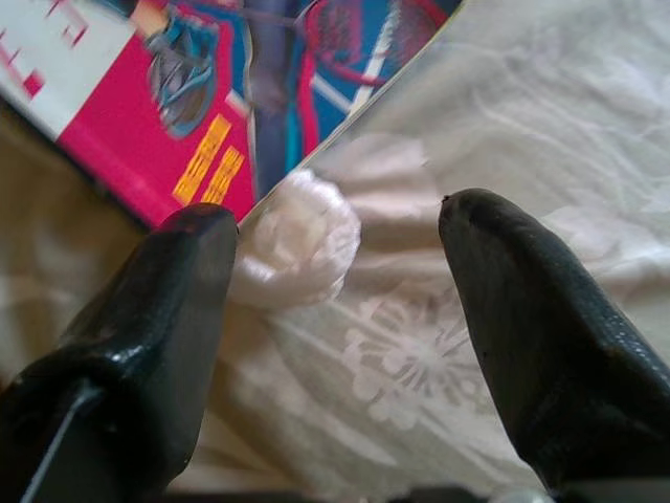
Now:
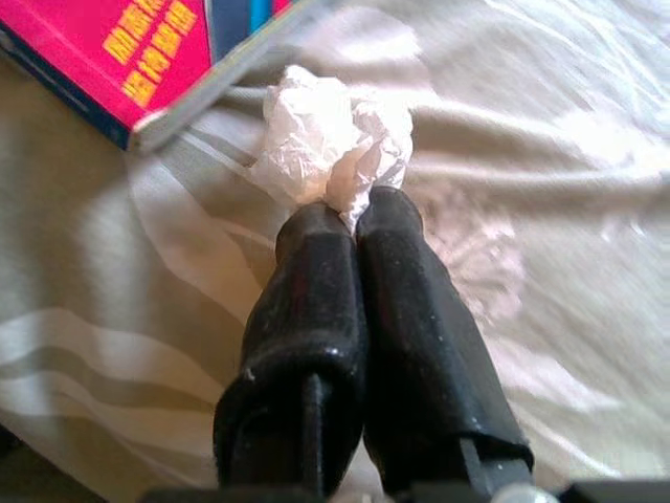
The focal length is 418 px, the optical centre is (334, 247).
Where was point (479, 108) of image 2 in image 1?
hidden
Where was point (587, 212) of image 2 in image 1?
hidden
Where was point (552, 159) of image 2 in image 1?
hidden
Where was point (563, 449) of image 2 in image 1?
out of view
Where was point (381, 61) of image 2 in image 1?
[392, 170]
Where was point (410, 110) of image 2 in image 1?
[415, 213]
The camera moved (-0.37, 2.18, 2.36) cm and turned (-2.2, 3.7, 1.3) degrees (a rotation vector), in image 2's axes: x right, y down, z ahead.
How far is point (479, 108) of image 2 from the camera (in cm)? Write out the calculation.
Same point in image 1: hidden, so can't triangulate
Estimated depth ≈ 12.5 cm
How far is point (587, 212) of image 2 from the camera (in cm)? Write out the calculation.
Same point in image 1: hidden, so can't triangulate
Estimated depth ≈ 13.0 cm
